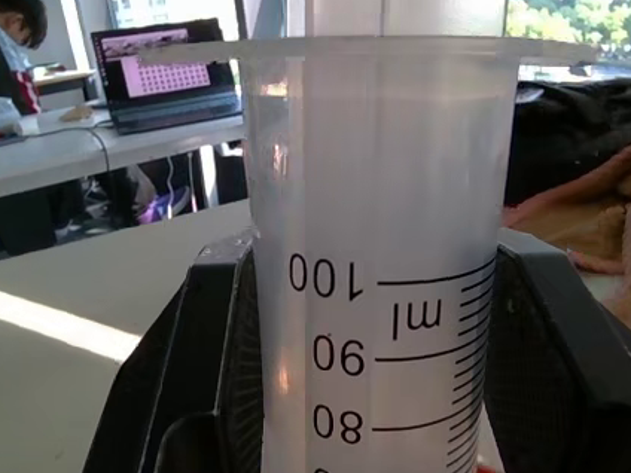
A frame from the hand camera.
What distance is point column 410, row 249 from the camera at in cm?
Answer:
7.1 centimetres
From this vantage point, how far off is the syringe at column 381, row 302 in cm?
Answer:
7.3 centimetres
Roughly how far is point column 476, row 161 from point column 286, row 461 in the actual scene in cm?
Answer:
5.1 centimetres
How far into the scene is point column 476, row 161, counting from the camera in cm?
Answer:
7.2 centimetres
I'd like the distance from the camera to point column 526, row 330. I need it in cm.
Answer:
7.1 centimetres
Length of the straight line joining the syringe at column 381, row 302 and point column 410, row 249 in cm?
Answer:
0.8 centimetres
